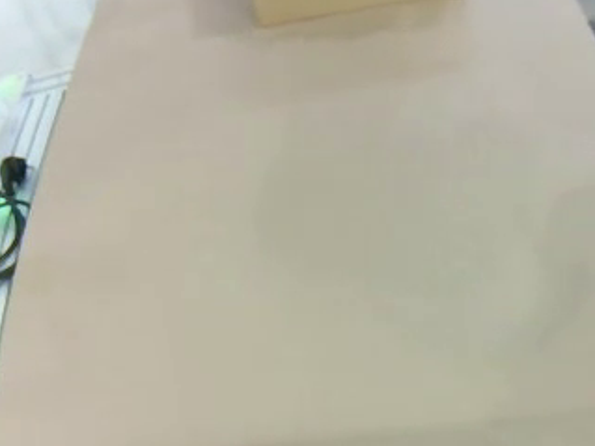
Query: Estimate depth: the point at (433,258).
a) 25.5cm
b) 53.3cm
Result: b) 53.3cm
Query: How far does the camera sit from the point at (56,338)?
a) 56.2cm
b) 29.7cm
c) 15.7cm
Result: a) 56.2cm
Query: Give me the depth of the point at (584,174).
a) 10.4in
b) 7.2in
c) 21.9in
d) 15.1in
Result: c) 21.9in
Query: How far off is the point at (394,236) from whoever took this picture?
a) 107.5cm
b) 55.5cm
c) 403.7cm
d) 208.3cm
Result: b) 55.5cm
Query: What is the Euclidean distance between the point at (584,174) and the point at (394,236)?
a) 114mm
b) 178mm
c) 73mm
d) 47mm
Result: b) 178mm
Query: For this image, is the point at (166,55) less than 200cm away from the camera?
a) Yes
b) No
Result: a) Yes
